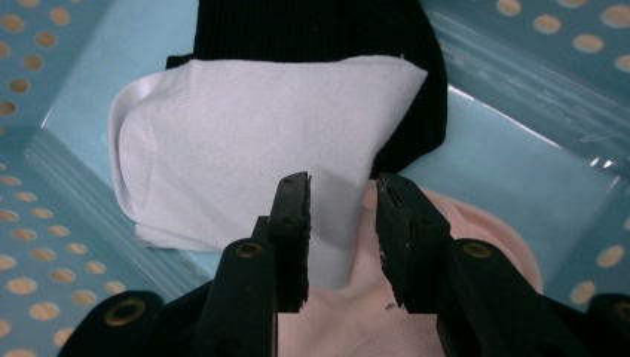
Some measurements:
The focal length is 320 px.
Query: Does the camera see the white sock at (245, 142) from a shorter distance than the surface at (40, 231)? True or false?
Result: true
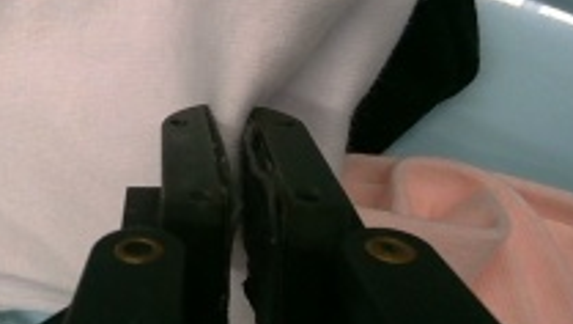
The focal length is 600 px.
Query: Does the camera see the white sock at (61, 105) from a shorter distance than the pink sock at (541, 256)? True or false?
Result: true
